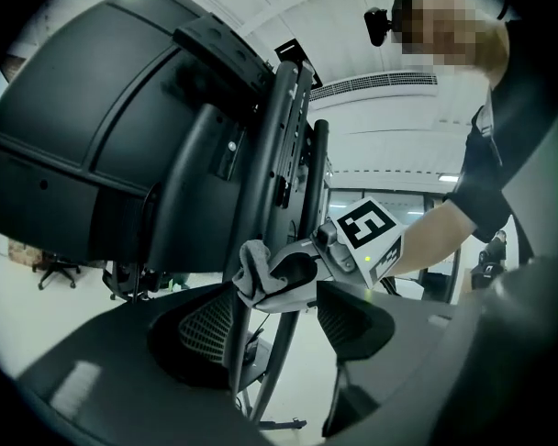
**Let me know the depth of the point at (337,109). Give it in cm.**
126.4 cm

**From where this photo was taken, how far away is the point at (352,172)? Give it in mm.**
3215 mm

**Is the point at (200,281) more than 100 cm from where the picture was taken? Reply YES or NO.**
YES

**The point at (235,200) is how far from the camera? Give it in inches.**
10.5 in

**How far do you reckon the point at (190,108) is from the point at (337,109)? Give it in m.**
1.762 m

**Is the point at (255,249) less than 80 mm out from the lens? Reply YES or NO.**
NO

